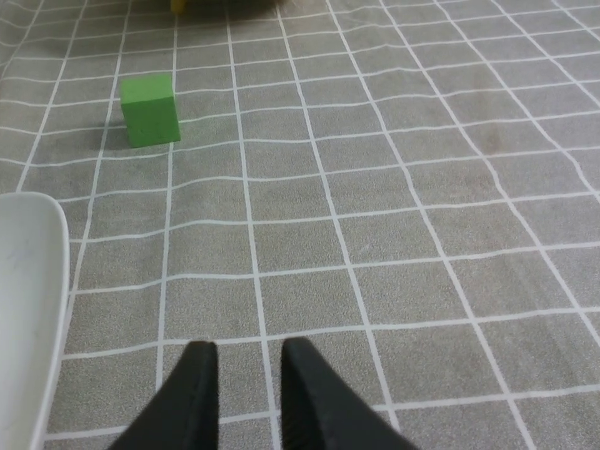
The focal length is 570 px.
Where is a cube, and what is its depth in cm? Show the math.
Pixel: (146, 91)
Opposite edges: (143, 76), (154, 144)
Apparent size = √((154 - 143)² + (144 - 76)²) = 69 px
Actual size ≈ 4.8 cm
Depth = focal length · actual size / apparent size = 570 · 4.8 / 69 = 39.7 cm
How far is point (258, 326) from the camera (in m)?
0.27
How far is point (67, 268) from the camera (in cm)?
27.9
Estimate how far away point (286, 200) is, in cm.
33.9
